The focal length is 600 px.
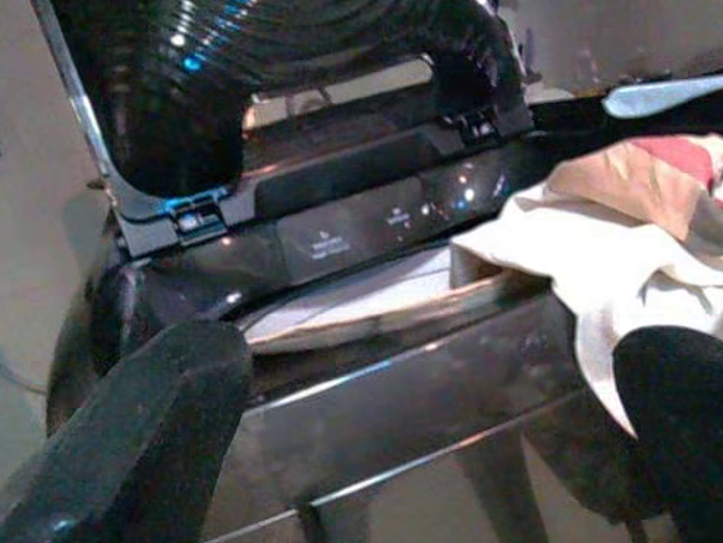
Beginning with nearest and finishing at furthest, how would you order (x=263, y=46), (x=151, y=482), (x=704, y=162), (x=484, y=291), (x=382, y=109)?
(x=151, y=482) < (x=704, y=162) < (x=484, y=291) < (x=263, y=46) < (x=382, y=109)

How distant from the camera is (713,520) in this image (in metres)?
0.075

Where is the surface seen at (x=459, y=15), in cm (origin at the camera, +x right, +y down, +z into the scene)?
(11.0, -28.3, 66.2)

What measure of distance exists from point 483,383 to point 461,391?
0.038 feet

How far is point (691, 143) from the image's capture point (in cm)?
28.2

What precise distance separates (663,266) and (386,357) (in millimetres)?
144

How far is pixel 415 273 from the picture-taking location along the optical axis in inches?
31.24

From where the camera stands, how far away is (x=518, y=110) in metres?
0.744

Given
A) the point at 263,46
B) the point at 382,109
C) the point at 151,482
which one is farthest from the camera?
the point at 382,109

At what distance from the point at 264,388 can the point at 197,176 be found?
1.292 feet

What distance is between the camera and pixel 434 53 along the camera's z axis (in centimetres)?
67.2

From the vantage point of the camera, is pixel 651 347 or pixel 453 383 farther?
pixel 453 383

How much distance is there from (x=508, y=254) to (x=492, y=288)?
2.1cm

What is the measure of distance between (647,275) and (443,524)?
15.9cm

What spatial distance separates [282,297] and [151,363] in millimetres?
652

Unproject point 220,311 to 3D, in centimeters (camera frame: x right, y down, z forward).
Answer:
(-15.0, 4.5, 64.9)

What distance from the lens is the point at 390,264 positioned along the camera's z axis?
770 millimetres

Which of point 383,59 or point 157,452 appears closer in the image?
point 157,452

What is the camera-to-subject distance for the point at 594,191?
32.1cm

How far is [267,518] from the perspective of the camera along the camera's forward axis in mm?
267

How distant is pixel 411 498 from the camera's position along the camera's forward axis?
28.2 centimetres

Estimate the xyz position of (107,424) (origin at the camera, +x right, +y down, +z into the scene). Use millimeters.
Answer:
(-28, 17, 67)
